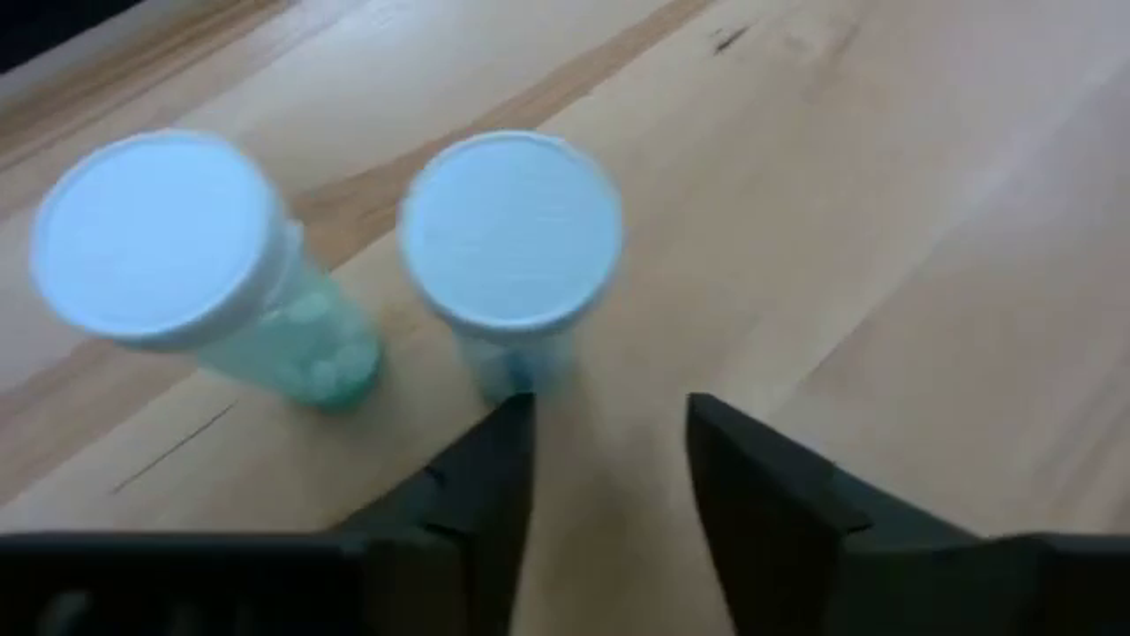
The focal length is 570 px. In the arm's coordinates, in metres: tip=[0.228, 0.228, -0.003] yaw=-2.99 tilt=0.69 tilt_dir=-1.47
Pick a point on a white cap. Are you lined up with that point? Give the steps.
White cap: at (512, 232)
Spot straight below the gripper: (614, 432)
Gap right in the picture ≈ -0.018 m
Gap up in the picture ≈ 0.013 m
Picture right, in the arm's axes = (cos(yaw), sin(yaw)) = (cos(-2.99), sin(-2.99)) = (-0.989, -0.151)
Picture up, in the arm's axes = (-sin(yaw), cos(yaw)) = (0.151, -0.989)
Move = gap right · picture right + gap up · picture up = -0.018 · (-0.989, -0.151) + 0.013 · (0.151, -0.989) = (0.020, -0.010) m
Target = tip + move = (0.228, 0.228) + (0.020, -0.010) = (0.248, 0.218) m
Distance to move = √(0.020² + (-0.010)²) = 0.022 m
Lined up (within 0.02 m)? 0.022 ≥ 0.02, so no
